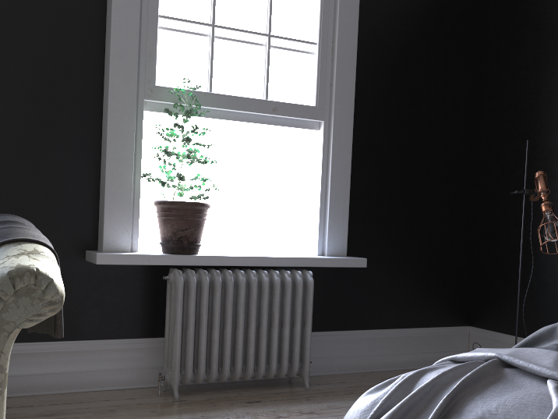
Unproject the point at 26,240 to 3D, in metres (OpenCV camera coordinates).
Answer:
(-1.10, 0.14, 2.97)

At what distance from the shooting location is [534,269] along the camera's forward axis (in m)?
5.40

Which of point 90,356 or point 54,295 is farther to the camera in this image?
point 90,356

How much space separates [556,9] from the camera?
5372 millimetres

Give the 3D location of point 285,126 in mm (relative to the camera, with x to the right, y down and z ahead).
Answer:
(46, -594, 5027)

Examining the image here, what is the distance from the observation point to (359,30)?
5385 millimetres

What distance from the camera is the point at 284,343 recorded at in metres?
4.68

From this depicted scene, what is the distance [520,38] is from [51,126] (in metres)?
3.71

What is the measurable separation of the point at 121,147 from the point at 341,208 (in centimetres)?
171

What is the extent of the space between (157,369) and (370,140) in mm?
2378

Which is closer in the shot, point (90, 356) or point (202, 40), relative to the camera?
point (90, 356)

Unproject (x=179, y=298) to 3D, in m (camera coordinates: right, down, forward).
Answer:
(-0.63, 0.56, 4.31)

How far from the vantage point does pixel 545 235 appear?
4289mm

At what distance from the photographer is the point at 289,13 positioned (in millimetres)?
5001

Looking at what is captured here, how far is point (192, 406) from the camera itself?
416cm

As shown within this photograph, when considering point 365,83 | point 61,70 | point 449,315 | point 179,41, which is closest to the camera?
point 61,70

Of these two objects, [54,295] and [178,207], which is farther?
[178,207]

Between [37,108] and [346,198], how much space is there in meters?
2.26

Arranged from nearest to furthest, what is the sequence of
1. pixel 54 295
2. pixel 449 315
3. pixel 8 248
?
pixel 54 295, pixel 8 248, pixel 449 315

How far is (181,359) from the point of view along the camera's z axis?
4.51m

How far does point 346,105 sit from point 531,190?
145 cm

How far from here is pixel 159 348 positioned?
462 centimetres

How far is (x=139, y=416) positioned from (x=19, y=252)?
4.87 ft
